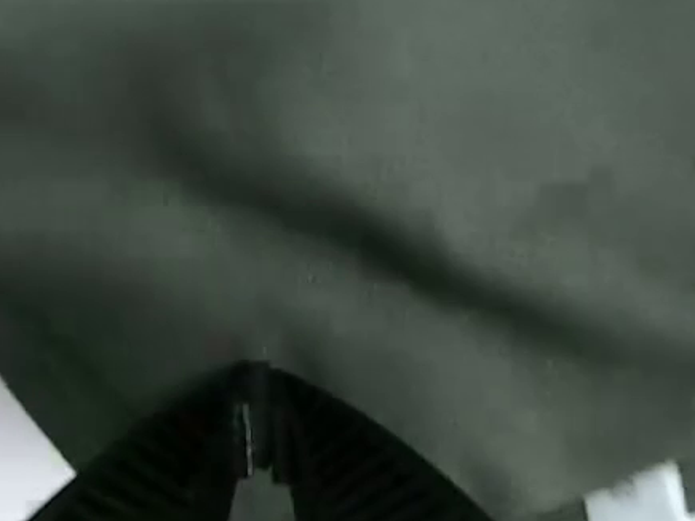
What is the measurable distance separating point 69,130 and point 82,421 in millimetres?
56

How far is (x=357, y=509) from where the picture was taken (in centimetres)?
9.4

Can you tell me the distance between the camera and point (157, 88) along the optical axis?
121mm

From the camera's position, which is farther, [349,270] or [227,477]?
[349,270]

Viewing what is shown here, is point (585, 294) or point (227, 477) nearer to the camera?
point (227, 477)

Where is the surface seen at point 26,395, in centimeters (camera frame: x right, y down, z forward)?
(-6.2, 2.6, 13.5)

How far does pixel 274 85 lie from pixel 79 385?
0.067m

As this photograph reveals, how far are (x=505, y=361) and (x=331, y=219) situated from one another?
0.149 ft

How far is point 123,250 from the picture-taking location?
12.8cm

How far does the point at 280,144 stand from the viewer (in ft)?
0.408

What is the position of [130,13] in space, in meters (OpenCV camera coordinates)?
(-0.035, -0.040, 0.117)

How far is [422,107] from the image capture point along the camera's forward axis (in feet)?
0.418

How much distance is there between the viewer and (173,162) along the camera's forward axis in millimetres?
126

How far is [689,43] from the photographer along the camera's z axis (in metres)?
0.131

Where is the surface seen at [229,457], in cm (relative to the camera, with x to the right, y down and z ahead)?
(-1.9, 3.1, 11.2)

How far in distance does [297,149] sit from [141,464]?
2.27 inches

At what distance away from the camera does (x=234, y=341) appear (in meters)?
0.136

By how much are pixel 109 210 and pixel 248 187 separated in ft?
0.082

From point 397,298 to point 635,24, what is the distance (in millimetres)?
63

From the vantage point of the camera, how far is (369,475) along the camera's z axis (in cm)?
10.1

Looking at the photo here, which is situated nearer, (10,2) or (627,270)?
(10,2)
